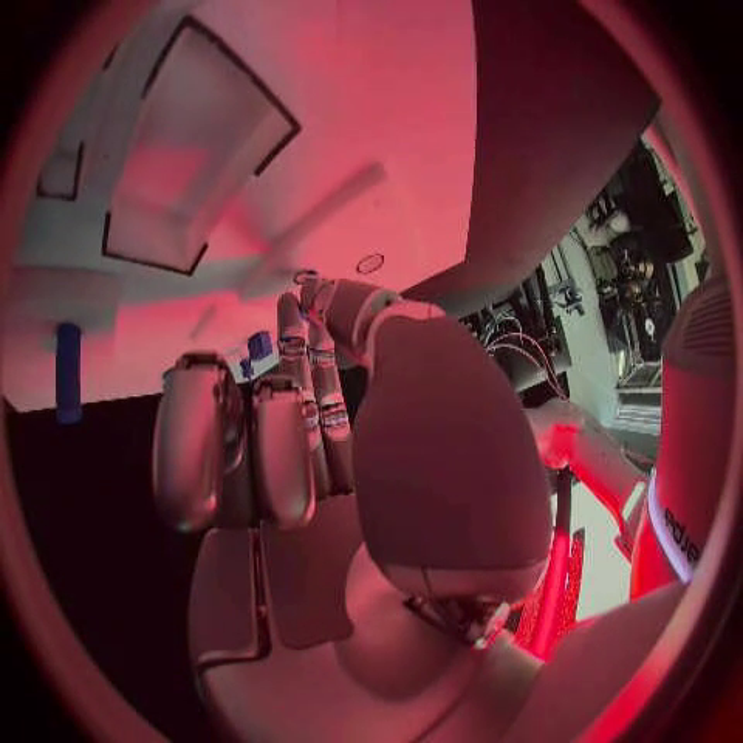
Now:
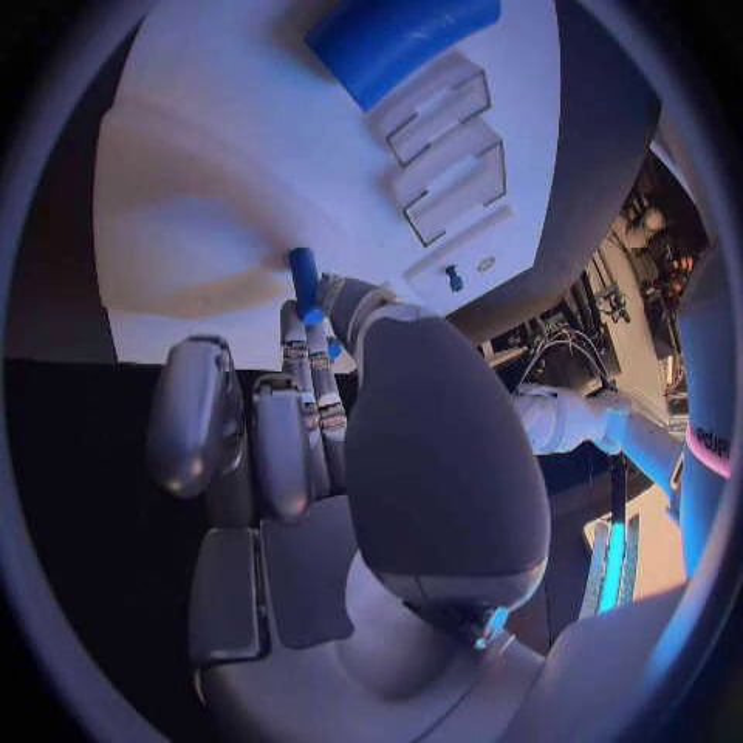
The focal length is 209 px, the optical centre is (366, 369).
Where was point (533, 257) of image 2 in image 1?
[463, 249]
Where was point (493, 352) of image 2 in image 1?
hidden
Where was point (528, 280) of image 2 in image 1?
[463, 276]
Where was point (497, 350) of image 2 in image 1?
hidden
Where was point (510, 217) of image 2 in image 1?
[393, 186]
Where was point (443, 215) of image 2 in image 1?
[201, 218]
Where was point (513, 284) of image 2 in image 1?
[439, 280]
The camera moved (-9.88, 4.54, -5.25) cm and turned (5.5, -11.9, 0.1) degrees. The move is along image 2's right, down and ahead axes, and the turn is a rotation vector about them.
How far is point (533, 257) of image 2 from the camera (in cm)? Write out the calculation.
Same point in image 1: (463, 249)
Lens distortion: too large to triangulate
Depth ≈ 22.1 cm
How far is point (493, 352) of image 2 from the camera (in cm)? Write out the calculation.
Same point in image 1: hidden, so can't triangulate
Depth ≈ 150.0 cm
